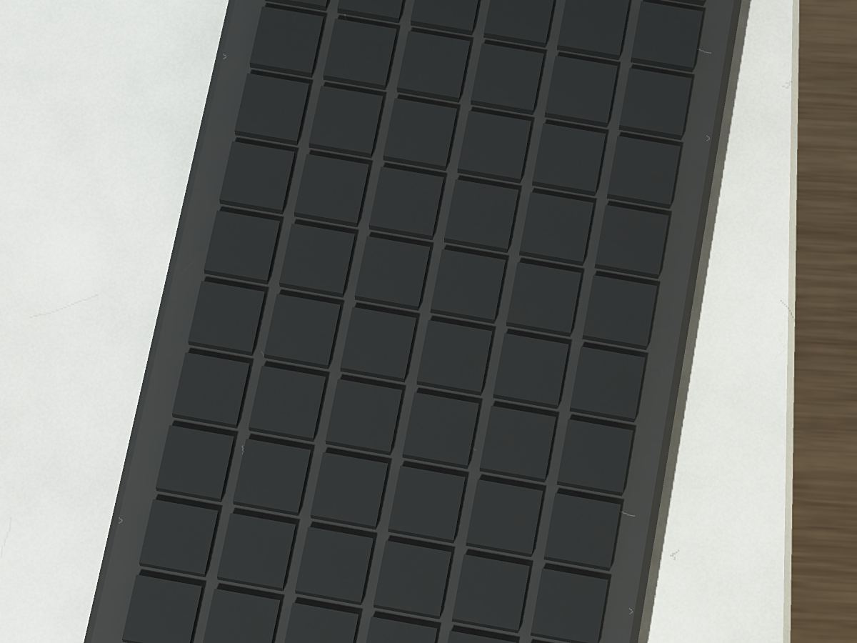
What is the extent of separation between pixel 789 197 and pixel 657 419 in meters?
0.075

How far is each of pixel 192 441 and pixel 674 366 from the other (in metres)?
0.119

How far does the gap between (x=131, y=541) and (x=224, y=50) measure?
13.1cm

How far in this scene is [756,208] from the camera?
76.2 cm

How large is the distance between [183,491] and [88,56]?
0.127m

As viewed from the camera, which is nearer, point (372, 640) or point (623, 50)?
point (372, 640)

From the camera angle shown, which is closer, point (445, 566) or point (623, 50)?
point (445, 566)

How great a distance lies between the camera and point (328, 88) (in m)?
0.755

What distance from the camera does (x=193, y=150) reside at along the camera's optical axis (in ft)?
2.517

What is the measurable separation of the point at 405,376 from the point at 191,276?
0.060m

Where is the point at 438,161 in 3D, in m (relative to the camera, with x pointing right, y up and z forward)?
(0.002, 0.040, 0.748)

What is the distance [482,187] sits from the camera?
2.446 ft

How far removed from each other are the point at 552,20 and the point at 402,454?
4.82 inches

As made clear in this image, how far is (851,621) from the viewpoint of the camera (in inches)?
62.88

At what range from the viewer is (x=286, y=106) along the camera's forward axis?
75.3 cm

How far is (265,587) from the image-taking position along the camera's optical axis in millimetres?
713

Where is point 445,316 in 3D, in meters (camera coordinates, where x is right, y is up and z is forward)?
(0.004, 0.001, 0.737)

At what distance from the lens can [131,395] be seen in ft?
2.444

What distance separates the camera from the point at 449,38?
2.491 ft

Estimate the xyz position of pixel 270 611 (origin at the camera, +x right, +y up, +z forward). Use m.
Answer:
(-0.038, -0.069, 0.709)

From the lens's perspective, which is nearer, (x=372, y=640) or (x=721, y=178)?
(x=372, y=640)
